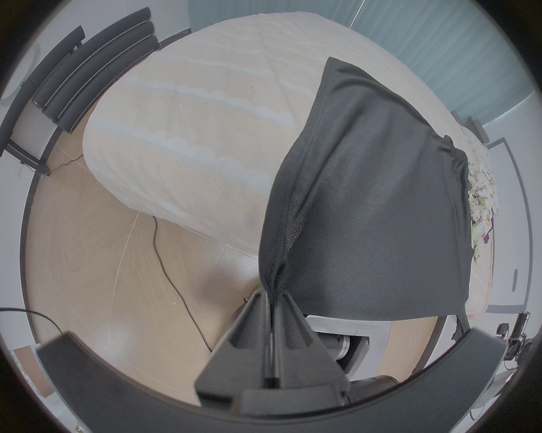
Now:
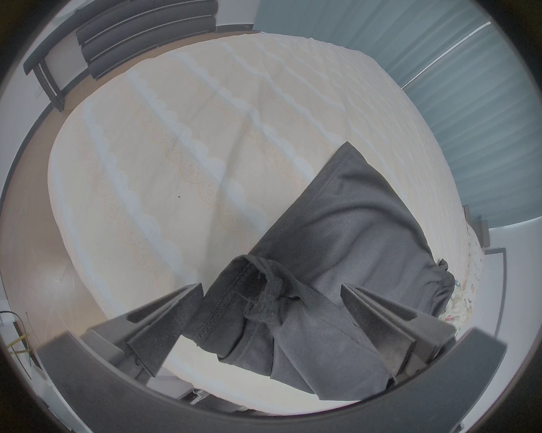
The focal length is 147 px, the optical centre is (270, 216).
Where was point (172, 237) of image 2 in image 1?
[261, 102]
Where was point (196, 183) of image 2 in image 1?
[260, 80]
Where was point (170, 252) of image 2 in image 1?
[264, 109]
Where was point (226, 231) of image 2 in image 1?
[292, 96]
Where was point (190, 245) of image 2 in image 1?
[276, 103]
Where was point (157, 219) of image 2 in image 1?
[244, 97]
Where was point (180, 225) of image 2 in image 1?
[263, 96]
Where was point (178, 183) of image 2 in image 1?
[248, 82]
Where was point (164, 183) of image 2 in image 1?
[238, 84]
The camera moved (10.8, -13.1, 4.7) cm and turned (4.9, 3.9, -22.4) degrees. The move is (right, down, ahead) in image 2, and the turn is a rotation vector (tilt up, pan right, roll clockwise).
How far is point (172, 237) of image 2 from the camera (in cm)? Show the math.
In image 1: (261, 102)
Lens distortion: too large to triangulate
Depth by eye: about 10.6 cm
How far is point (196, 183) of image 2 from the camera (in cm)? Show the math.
In image 1: (260, 80)
Lens distortion: too large to triangulate
Depth by eye: about 11.9 cm
